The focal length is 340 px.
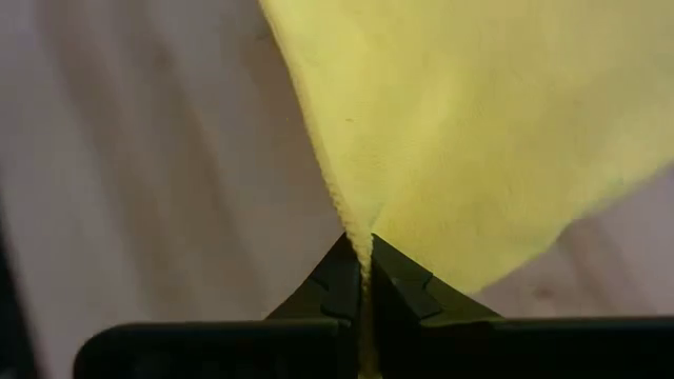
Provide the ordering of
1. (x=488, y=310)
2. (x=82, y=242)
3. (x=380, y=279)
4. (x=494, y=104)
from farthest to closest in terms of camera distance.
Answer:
(x=82, y=242)
(x=494, y=104)
(x=380, y=279)
(x=488, y=310)

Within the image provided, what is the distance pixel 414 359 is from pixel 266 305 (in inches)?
6.18

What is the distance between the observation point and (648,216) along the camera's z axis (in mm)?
200

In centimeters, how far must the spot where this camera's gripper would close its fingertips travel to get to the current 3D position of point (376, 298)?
2.4

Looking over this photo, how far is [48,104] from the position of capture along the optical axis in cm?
23.0

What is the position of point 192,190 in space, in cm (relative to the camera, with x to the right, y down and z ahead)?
(-9.1, 0.0, 21.7)

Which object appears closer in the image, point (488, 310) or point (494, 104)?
point (488, 310)

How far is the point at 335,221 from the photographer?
209 millimetres

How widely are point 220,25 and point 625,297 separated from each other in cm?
30.2

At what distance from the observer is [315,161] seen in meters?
0.216

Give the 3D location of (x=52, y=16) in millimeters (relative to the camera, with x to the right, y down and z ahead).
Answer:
(-200, -123, 240)

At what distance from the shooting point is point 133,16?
236 millimetres

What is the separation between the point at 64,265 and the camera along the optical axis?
8.44 inches

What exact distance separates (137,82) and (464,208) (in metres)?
0.224

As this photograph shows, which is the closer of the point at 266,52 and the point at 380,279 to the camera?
the point at 380,279

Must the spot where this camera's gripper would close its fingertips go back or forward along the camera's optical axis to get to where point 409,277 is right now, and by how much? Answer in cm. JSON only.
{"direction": "back", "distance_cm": 3.4}

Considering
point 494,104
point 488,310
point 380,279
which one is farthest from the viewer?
point 494,104

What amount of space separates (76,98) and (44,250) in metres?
0.102

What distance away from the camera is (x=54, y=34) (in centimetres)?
23.8

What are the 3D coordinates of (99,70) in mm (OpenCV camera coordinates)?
(-162, -82, 232)

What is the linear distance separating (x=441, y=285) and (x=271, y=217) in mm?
153

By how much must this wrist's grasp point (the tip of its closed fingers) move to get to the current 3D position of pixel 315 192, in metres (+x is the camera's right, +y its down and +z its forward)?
(-0.023, -0.017, 0.103)

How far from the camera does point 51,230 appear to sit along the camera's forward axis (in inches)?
8.59

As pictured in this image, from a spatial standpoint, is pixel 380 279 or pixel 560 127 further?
pixel 560 127

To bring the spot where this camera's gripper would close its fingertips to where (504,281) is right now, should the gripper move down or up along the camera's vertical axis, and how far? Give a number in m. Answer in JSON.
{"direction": "down", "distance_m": 0.035}

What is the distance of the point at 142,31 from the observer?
23.4 centimetres

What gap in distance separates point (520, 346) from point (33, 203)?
0.286 metres
